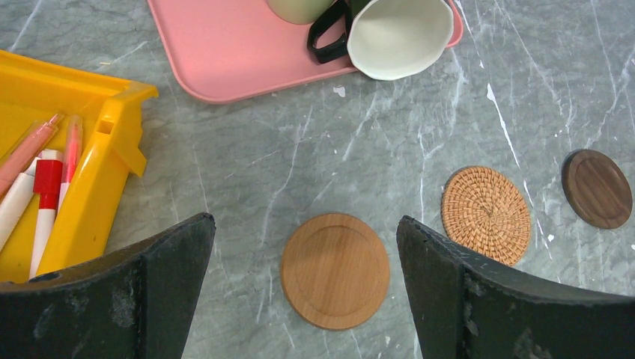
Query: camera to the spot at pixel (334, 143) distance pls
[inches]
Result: 11.5 inches
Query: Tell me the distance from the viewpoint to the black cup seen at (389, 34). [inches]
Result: 11.8 inches
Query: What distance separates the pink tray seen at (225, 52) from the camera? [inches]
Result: 11.2 inches
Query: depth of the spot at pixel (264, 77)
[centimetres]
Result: 28.8 centimetres
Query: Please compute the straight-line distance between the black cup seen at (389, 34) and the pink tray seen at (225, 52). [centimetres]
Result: 15.2 centimetres
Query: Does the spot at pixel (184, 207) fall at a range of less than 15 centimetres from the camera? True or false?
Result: false
